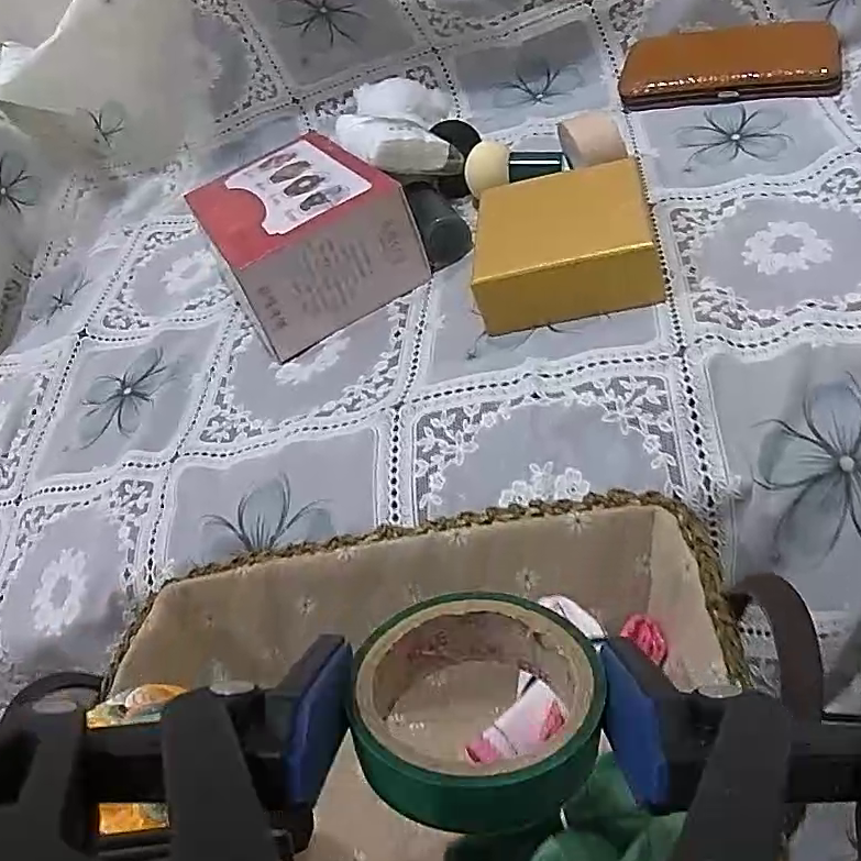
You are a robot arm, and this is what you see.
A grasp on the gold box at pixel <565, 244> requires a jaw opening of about 8 centimeters.
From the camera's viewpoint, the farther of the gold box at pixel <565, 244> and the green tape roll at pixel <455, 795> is the gold box.
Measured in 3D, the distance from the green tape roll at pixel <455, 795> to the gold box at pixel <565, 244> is 29 centimeters.
